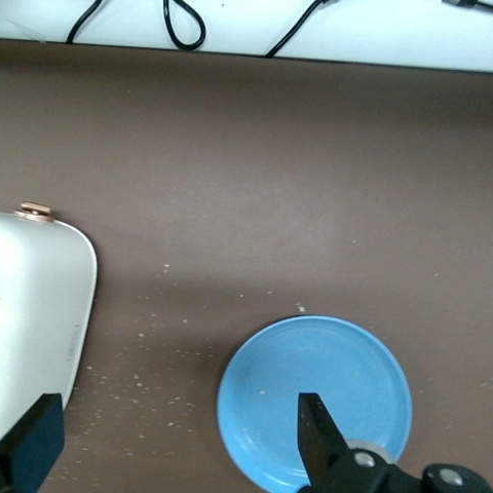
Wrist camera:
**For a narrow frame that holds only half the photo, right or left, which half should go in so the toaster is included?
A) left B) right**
A

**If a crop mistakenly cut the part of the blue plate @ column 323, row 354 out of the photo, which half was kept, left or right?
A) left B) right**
A

